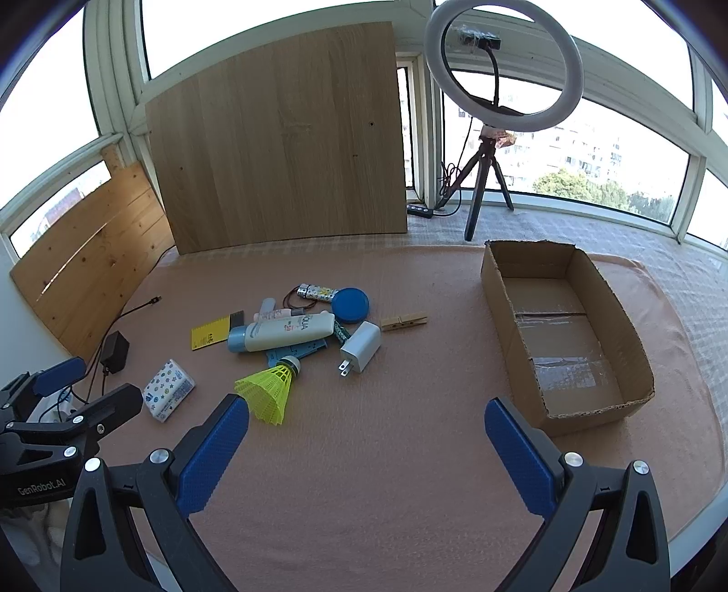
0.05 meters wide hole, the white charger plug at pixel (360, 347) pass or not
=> Yes
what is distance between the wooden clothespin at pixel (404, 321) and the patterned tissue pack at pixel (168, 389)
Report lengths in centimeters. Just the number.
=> 31.8
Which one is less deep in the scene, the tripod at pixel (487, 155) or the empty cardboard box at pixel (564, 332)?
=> empty cardboard box
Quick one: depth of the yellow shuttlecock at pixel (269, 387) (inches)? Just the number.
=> 10.0
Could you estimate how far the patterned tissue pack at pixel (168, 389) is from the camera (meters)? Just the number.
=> 0.286
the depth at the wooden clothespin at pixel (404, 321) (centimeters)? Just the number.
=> 34.2
